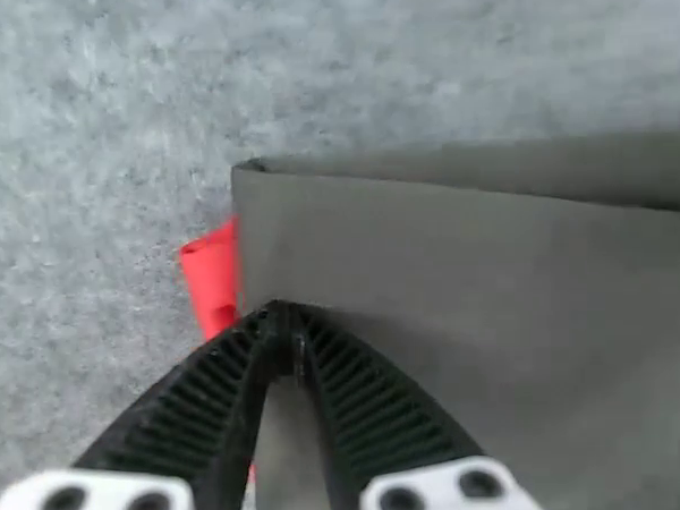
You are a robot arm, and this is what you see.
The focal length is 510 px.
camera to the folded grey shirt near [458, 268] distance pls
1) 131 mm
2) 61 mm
1)
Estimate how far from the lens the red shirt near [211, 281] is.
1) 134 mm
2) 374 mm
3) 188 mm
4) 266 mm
1)
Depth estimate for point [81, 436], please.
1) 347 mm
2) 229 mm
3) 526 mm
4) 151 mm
4)
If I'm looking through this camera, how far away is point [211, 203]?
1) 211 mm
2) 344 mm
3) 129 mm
3)
